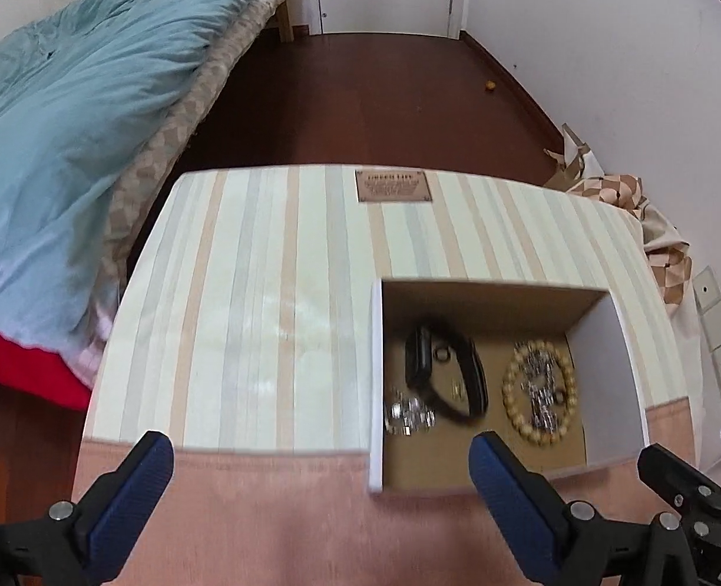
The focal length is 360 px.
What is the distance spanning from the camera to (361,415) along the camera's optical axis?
23.9 centimetres

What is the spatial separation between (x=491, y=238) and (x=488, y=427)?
0.582ft

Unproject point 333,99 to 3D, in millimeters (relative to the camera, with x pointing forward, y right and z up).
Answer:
(1307, -89, 784)

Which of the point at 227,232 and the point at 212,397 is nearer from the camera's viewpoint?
the point at 212,397

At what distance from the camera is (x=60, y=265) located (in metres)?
0.245

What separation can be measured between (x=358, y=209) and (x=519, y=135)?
4.042 feet

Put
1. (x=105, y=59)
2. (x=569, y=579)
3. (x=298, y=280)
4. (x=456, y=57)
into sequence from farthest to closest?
(x=456, y=57)
(x=105, y=59)
(x=298, y=280)
(x=569, y=579)

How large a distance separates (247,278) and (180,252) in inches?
3.15

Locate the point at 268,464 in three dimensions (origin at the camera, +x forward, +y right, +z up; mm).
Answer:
(217, -60, -115)

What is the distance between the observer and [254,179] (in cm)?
36.4

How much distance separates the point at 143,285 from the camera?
29.1 cm

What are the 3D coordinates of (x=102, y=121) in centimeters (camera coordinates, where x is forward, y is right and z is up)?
(28.9, -27.3, 20.0)

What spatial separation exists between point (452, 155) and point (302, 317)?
3.401 ft

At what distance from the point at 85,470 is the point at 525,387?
35.3 cm

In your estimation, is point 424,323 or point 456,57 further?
point 456,57

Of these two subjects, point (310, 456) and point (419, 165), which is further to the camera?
point (419, 165)

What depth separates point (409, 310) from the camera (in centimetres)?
24.1

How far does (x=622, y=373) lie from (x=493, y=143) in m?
1.198

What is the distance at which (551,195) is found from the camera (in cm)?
37.2

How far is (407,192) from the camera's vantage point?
0.356m

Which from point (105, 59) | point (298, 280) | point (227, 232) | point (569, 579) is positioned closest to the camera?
point (569, 579)

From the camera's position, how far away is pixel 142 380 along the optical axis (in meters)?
0.243

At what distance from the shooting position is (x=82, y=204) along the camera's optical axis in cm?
26.8
